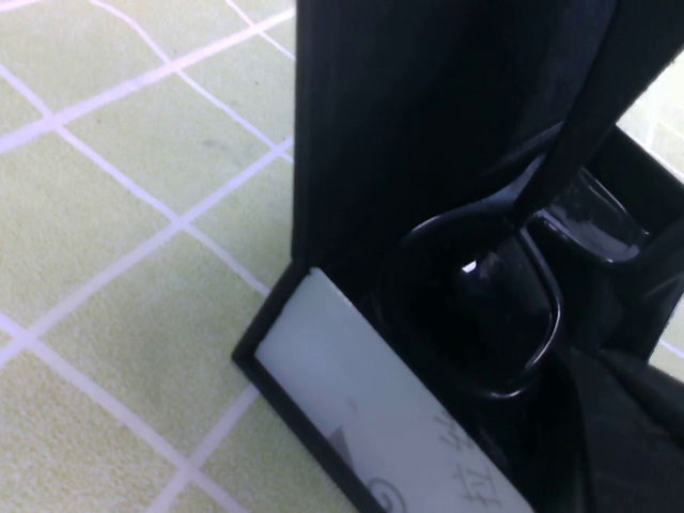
How far is the spot at (518, 273) from me, looking through this camera?
0.168 m.
Which is nearest the camera out of the spot at (413, 302) and the spot at (677, 455)?
The spot at (677, 455).
Which of the two, the spot at (166, 468) or the spot at (236, 105), is further from the camera?
The spot at (236, 105).
From the camera, how far is the spot at (610, 143)?
0.232 m.
Tell me how far into the scene the spot at (642, 460) sits, measured from the camera.
0.077 m.
